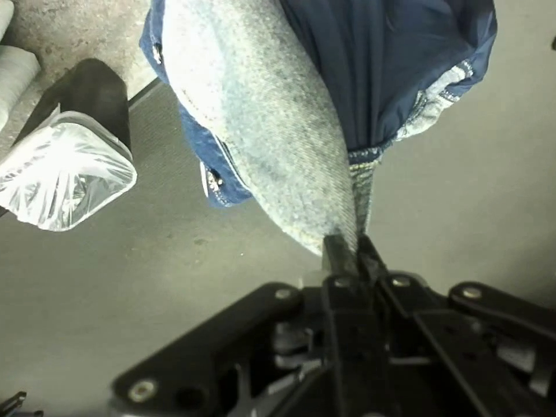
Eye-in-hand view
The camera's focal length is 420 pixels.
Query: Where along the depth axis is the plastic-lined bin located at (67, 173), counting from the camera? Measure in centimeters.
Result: 129.6 centimeters
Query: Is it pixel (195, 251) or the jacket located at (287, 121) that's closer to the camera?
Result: the jacket located at (287, 121)
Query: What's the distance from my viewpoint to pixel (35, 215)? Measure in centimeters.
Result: 126.8 centimeters
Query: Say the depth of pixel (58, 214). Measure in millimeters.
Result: 1308 millimeters
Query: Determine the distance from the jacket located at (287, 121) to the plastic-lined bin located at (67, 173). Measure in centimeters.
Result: 130.8 centimeters
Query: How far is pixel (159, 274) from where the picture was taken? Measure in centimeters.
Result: 237.5 centimeters
